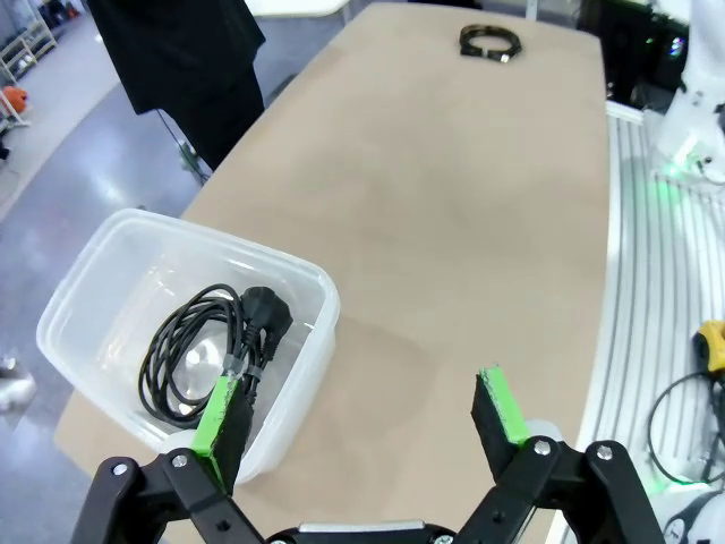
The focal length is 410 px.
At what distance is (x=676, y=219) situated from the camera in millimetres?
647

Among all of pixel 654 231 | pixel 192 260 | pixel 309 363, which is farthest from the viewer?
pixel 654 231

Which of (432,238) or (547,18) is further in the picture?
(547,18)

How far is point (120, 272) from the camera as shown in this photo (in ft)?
1.552

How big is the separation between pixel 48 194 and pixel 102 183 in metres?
0.574

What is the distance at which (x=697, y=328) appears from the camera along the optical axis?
533mm

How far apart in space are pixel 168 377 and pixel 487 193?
1.531 ft

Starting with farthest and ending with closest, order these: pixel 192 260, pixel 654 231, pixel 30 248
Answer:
pixel 30 248 → pixel 654 231 → pixel 192 260

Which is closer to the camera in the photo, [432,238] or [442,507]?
[442,507]

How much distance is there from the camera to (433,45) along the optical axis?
0.769 meters

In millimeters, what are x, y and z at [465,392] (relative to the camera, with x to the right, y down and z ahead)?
(107, 118, 407)

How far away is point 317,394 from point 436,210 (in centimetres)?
28.1

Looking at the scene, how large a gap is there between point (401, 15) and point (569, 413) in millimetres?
939

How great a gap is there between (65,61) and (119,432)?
5.304m

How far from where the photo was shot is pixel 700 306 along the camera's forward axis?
0.550 m

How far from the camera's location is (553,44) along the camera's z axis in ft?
2.446

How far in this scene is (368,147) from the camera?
0.613 metres

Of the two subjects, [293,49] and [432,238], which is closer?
[432,238]

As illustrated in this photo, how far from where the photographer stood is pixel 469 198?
1.763 feet

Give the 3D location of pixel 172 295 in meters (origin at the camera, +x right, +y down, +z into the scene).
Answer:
(-0.250, 0.022, 0.505)

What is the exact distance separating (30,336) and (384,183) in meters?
2.110

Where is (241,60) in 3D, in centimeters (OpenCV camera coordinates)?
(-27.7, -50.3, 83.0)

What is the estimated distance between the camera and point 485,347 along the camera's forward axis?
42.9 centimetres
